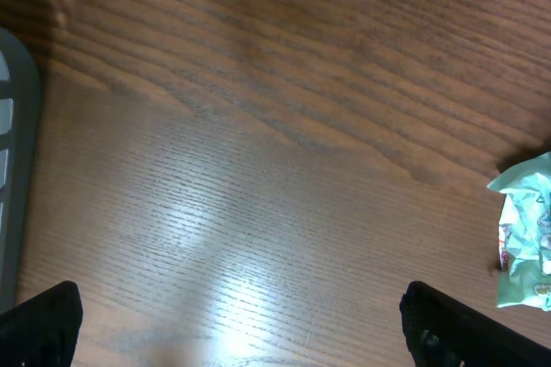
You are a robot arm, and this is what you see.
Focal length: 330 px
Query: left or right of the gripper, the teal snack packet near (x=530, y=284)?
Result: Right
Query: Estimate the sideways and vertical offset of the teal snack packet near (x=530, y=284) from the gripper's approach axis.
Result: Right: 208 millimeters, then down: 95 millimeters
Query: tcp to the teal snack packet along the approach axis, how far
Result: Around 108 millimeters
